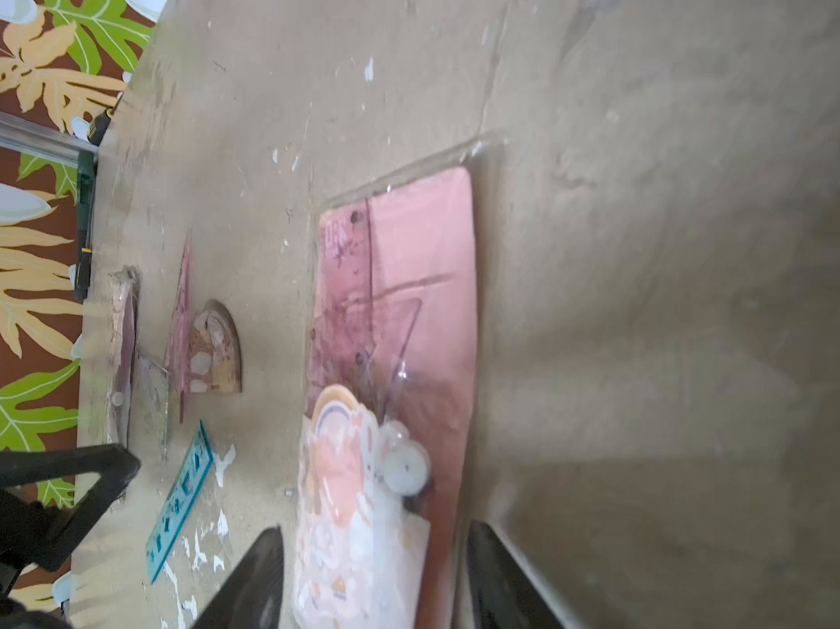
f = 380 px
- the teal ruler at (197, 464) L/R: Left
